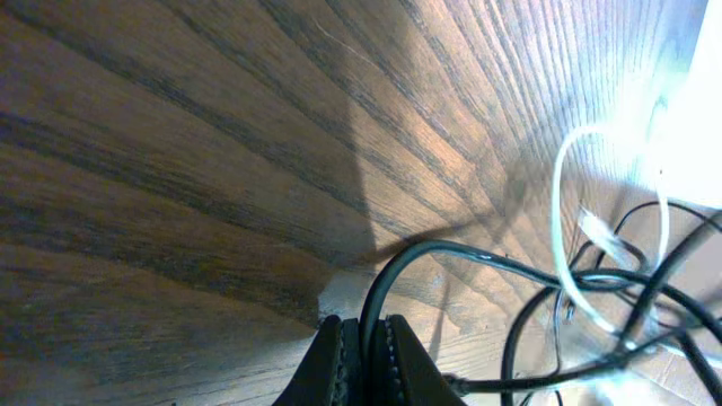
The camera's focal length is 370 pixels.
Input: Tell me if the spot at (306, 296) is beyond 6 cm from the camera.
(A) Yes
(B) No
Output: A
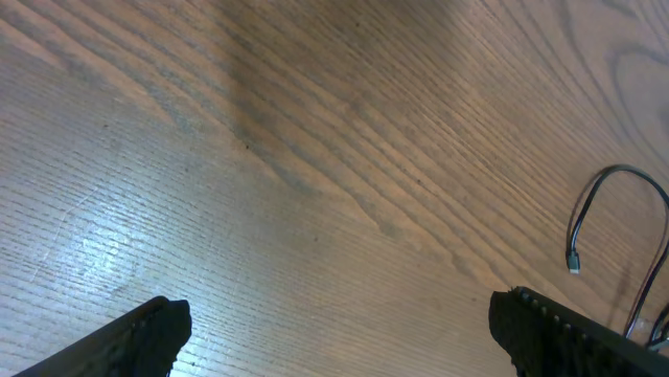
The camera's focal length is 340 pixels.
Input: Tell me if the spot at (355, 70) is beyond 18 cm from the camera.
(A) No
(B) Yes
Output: B
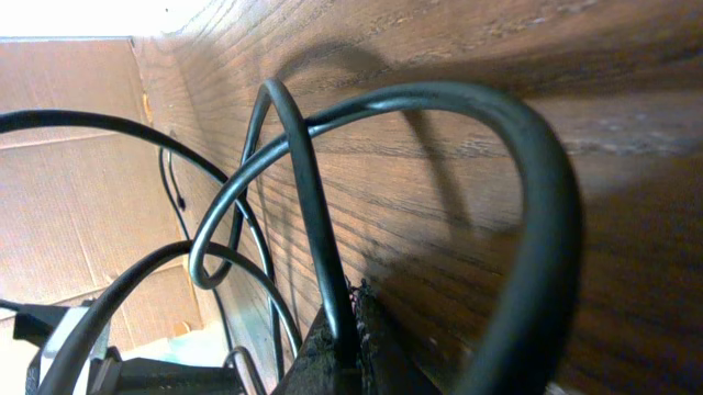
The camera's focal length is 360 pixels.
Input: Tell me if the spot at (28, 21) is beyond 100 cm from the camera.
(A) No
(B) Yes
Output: A
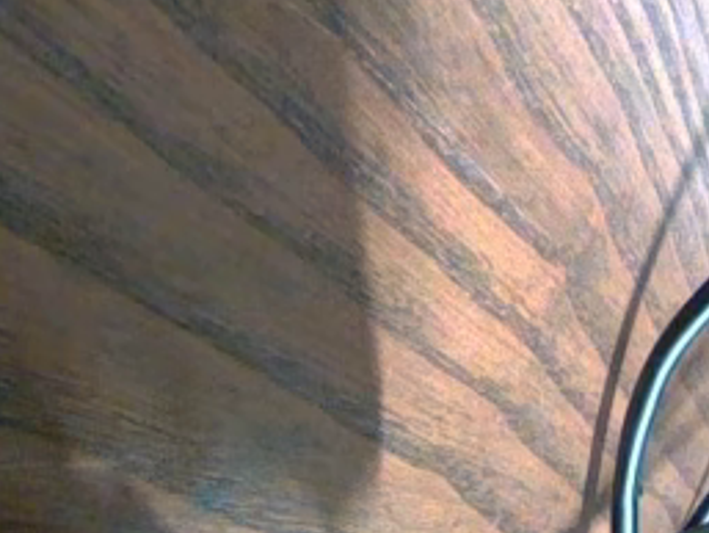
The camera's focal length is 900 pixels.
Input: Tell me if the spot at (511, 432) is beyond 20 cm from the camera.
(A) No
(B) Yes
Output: A
